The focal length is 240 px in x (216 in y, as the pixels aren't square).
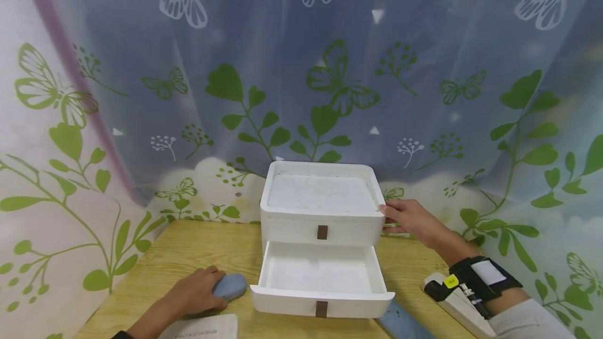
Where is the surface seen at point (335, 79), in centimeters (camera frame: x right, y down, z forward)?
(7.1, -20.9, 49.7)

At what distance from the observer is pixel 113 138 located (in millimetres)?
548

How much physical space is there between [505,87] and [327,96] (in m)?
0.34

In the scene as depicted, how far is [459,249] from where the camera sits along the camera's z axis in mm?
370

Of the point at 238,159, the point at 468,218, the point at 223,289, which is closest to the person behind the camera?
the point at 223,289

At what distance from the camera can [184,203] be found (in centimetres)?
75.0

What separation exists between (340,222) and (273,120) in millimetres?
296

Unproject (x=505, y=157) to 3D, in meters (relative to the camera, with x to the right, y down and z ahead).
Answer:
(0.477, -0.031, 0.556)

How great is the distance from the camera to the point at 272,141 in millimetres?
594

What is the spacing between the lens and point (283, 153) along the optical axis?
24.61 inches

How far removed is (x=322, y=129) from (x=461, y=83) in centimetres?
29.6

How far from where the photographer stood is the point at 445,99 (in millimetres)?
481

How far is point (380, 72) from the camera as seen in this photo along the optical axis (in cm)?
47.8

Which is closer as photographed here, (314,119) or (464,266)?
(464,266)

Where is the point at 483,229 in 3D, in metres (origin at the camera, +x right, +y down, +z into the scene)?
(0.493, 0.180, 0.643)

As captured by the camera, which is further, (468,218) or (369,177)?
(468,218)

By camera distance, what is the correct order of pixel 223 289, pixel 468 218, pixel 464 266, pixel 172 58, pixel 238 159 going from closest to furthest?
pixel 464 266 → pixel 172 58 → pixel 223 289 → pixel 238 159 → pixel 468 218

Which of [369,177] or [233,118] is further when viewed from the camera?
[369,177]

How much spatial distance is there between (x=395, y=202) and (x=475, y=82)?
11.91 inches

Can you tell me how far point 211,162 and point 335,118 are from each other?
1.145 ft

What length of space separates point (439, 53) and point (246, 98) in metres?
0.39

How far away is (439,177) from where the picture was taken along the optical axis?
604 mm

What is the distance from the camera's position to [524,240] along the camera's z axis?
570 millimetres
